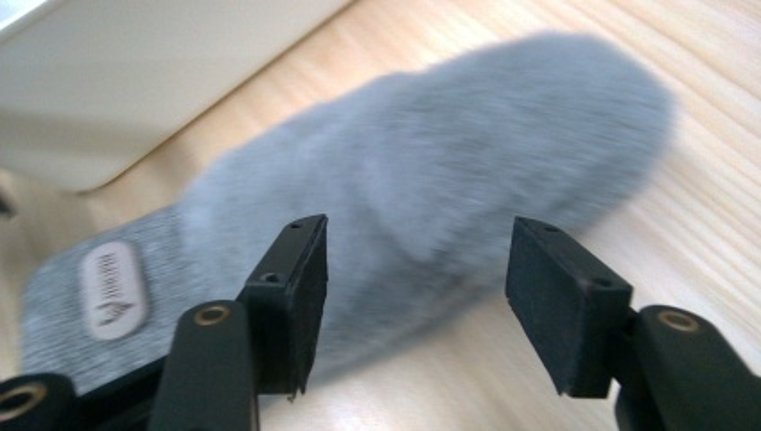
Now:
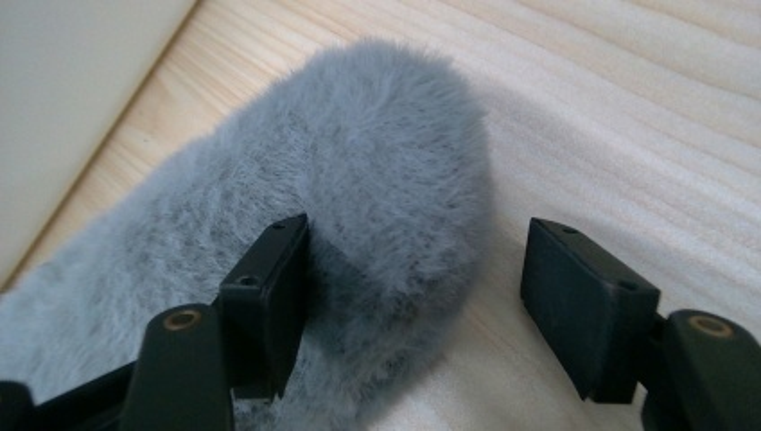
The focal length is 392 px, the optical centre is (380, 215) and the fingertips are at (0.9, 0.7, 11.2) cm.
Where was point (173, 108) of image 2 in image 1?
[343, 52]
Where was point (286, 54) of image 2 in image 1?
[452, 38]
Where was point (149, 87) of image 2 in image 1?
[323, 31]
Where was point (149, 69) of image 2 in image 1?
[325, 19]
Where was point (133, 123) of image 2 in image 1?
[304, 53]
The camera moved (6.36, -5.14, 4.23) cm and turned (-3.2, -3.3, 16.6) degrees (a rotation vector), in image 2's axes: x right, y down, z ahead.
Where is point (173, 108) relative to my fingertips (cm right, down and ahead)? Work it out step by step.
In image 1: (343, 52)
Lens distortion: small
With the camera's turn undone = (343, 52) rotated by (3.2, 3.3, -16.6) degrees = (316, 42)
Shift in x = 316 - 173 = 143 px
Pixels from centre = 316 - 380 = -64 px
Depth = (focal length * move right - pixels from centre * move ahead) / shift = (392 * 6.36 - (-64) * 4.23) / 143 = (2493.12 - (-270.72)) / 143 = 2763.84 / 143 = 19.3 cm
Right of the camera = (x - centre x) * depth / focal length = (173 - 380) * 19.3 / 392 = -10.2 cm
Down from the camera = (y - centre y) * depth / focal length = (108 - 215) * 19.3 / 392 = -5.3 cm
From the fingertips = (right, down, depth) - fingertips = (-10.2, -5.3, 19.3) - (0.9, 0.7, 11.2) = (-11.1, -6.0, 8.1) cm
Is that point where the fingertips would close? no
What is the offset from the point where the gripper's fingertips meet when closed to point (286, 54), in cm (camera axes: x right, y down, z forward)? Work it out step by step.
In image 1: (452, 38)
Lens distortion: small
With the camera's turn undone = (452, 38) rotated by (3.2, 3.3, -16.6) degrees = (419, -8)
Shift in x = 419 - 286 = 133 px
Pixels from centre = 419 - 380 = 39 px
Depth = (focal length * move right - pixels from centre * move ahead) / shift = (392 * 6.36 - 39 * 4.23) / 133 = (2493.12 - 164.97) / 133 = 2328.15 / 133 = 17.5 cm
Right of the camera = (x - centre x) * depth / focal length = (286 - 380) * 17.5 / 392 = -4.2 cm
Down from the camera = (y - centre y) * depth / focal length = (54 - 215) * 17.5 / 392 = -7.2 cm
From the fingertips = (right, down, depth) - fingertips = (-4.2, -7.2, 17.5) - (0.9, 0.7, 11.2) = (-5.1, -7.9, 6.3) cm
Is that point where the fingertips would close? no
